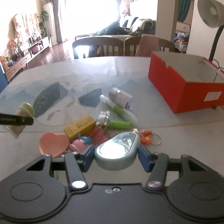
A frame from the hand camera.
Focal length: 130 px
What distance separates the spot at [74, 144] from the camera? Answer: It's 23.7 cm away.
I want to know how far the spot at [114, 155] is from the camera. Answer: Somewhere near 11.0 cm.
Compute the depth of the spot at [51, 162] in camera coordinates. Answer: Close to 7.5 cm.
how far past the open red box @ [188, 86] is the spot at [72, 32], depth-wise Answer: About 351.2 cm.
Need to know the nearer one: the pale grey-green correction tape dispenser @ [118, 152] or the spot at [63, 35]. Answer: The pale grey-green correction tape dispenser @ [118, 152] sits closer.
At what distance from the camera does the spot at [186, 45] appear? Answer: About 246.5 cm from the camera.
Would you say the spot at [80, 147] sits under 53 cm away from the camera? Answer: Yes.
Based on this photo, what's the distance between the open red box @ [188, 86] and the pale grey-green correction tape dispenser @ [118, 152]? Answer: Estimated: 23.6 cm.
